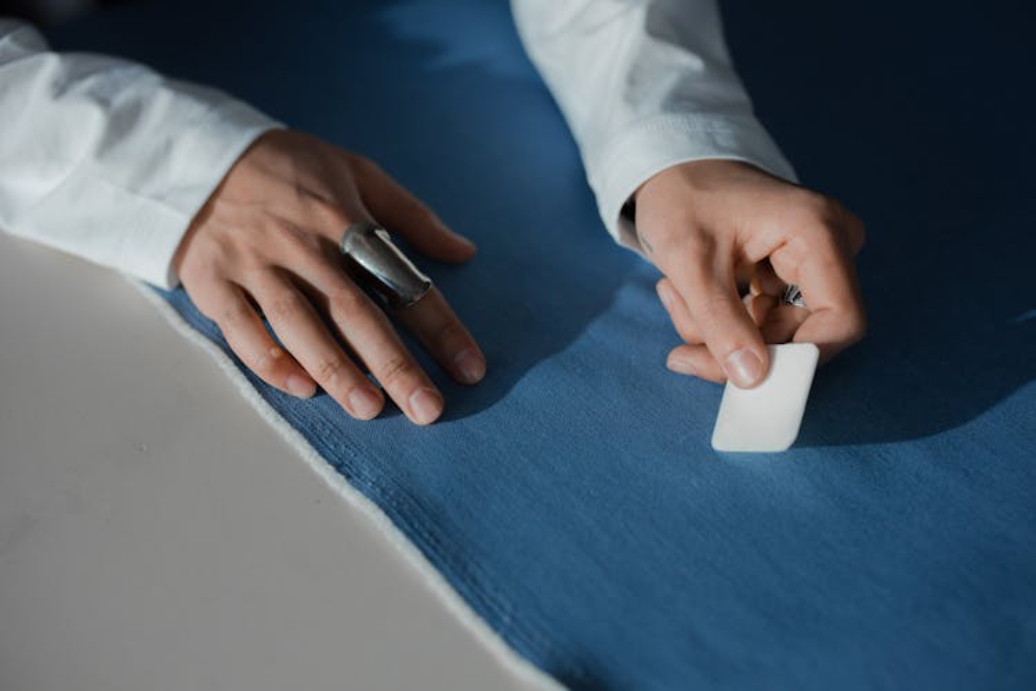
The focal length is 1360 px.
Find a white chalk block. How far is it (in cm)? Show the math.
Location: (768, 404)
Endpoints: (728, 449), (815, 346)
Apparent size = sqrt((815 - 728)^2 + (449 - 346)^2) = 135 px
Physical size ≈ 6.7 cm
Distance from the camera = focal length * physical size / apparent size = 1360 * 6.7 / 135 = 67.5 cm
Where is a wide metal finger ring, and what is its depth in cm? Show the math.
Location: (381, 264)
Endpoints: (346, 230), (419, 299)
Apparent size = sqrt((419 - 346)^2 + (299 - 230)^2) = 100 px
Physical size ≈ 5.4 cm
Distance from the camera = focal length * physical size / apparent size = 1360 * 5.4 / 100 = 73.4 cm
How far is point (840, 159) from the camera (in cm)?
84.8
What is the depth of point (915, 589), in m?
0.638
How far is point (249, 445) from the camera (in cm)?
69.4
